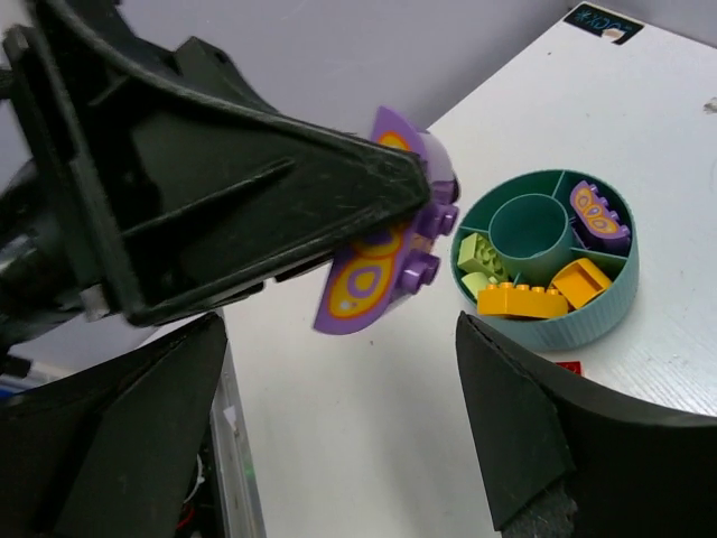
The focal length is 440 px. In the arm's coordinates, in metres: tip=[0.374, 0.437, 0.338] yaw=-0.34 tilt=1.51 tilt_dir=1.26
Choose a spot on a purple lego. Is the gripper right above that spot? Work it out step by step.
Purple lego: at (598, 226)
Spot straight below the gripper: (340, 324)
Gap right in the image ≈ 0.102 m
Gap up in the image ≈ 0.153 m
Image right, in the arm's axes = (cos(yaw), sin(yaw)) = (cos(-0.34), sin(-0.34)) = (0.943, -0.333)
Image up, in the arm's axes = (-sin(yaw), cos(yaw)) = (0.333, 0.943)
Move = gap right × image right + gap up × image up = 0.102 × (0.943, -0.333) + 0.153 × (0.333, 0.943) = (0.147, 0.110) m
Goal = tip + move = (0.374, 0.437) + (0.147, 0.110) = (0.521, 0.547) m
Length of the move = √(0.147² + 0.110²) = 0.184 m
Lined up (within 0.02 m)? 0.184 ≥ 0.02, so no
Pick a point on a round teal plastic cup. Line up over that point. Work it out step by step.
Round teal plastic cup: at (529, 230)
Spot straight below the gripper: (340, 324)
Gap right in the image ≈ 0.052 m
Gap up in the image ≈ 0.183 m
Image right, in the arm's axes = (cos(yaw), sin(yaw)) = (cos(-0.34), sin(-0.34)) = (0.943, -0.333)
Image up, in the arm's axes = (-sin(yaw), cos(yaw)) = (0.333, 0.943)
Move = gap right × image right + gap up × image up = 0.052 × (0.943, -0.333) + 0.183 × (0.333, 0.943) = (0.110, 0.155) m
Goal = tip + move = (0.374, 0.437) + (0.110, 0.155) = (0.484, 0.592) m
Length of the move = √(0.110² + 0.155²) = 0.190 m
Lined up to begin with (within 0.02 m)? 0.190 ≥ 0.02, so no
